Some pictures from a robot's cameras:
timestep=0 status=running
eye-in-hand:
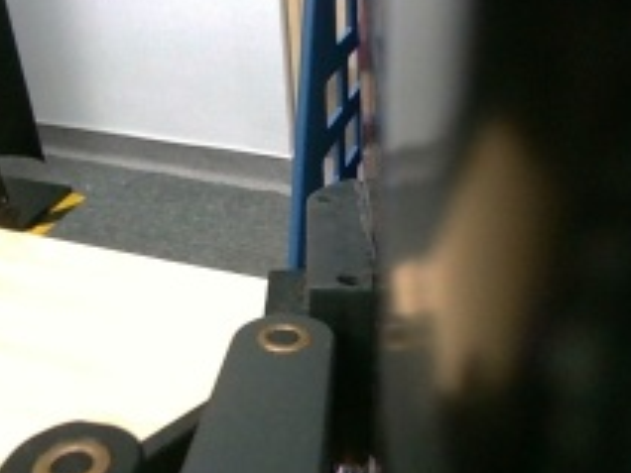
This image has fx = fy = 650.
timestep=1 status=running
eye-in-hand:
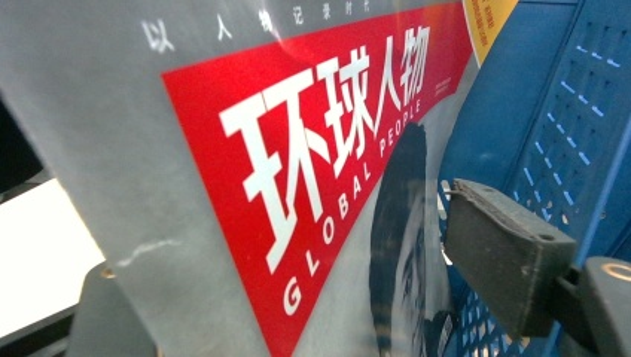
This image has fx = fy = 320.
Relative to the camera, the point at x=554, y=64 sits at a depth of 0.191 metres.
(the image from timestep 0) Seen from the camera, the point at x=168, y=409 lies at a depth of 0.335 metres.
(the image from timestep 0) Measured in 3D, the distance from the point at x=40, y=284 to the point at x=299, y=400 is 0.392 metres.
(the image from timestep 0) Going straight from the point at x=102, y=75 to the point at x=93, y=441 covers 1.744 metres.
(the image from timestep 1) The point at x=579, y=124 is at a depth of 0.154 metres.
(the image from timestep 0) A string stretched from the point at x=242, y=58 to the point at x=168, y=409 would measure 1.277 metres.
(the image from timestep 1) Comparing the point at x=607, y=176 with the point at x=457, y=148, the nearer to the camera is the point at x=607, y=176.
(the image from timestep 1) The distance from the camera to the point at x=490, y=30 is 0.187 metres.
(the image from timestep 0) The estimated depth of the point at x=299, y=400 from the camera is 0.066 metres.
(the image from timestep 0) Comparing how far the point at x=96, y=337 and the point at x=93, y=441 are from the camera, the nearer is the point at x=93, y=441.
